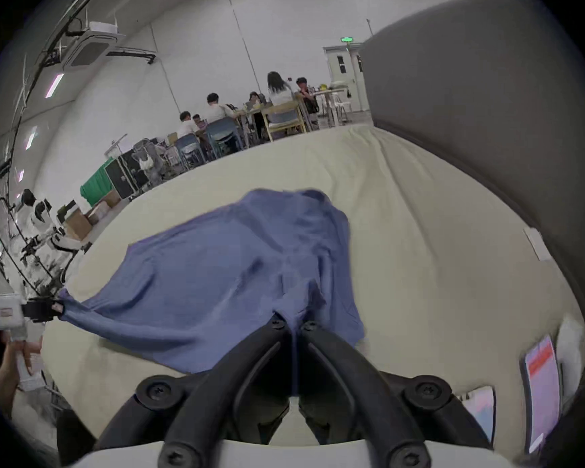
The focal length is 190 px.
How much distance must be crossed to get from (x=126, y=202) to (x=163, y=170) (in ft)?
9.214

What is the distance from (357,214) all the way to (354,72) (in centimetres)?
637.5

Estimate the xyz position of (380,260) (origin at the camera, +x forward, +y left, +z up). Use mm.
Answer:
(273, -135, -41)

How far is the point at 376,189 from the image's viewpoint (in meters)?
0.419

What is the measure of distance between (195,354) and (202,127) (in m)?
3.928

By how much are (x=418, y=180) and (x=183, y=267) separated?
0.579 m

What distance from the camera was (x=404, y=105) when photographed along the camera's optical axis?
0.578 meters

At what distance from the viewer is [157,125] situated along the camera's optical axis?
15.440ft

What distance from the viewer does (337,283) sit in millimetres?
251

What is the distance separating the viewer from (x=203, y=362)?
0.165 metres

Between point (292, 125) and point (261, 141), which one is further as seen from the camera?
point (261, 141)

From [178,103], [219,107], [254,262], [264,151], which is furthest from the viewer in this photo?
[178,103]

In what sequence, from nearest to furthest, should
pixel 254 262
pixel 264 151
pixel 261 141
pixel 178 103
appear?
1. pixel 254 262
2. pixel 264 151
3. pixel 261 141
4. pixel 178 103

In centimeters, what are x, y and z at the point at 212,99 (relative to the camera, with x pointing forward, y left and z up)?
(251.5, 133.4, 224.5)

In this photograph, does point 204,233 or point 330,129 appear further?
point 330,129

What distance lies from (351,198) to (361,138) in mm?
516

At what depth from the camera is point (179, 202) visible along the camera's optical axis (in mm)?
739

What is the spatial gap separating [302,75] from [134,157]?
4765mm

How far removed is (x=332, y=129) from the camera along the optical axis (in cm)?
105.5

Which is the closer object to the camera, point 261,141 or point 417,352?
point 417,352

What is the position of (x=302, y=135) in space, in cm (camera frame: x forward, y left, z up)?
(109.2, -6.0, 61.1)

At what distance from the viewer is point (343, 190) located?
449mm

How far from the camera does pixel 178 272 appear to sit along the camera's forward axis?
335mm
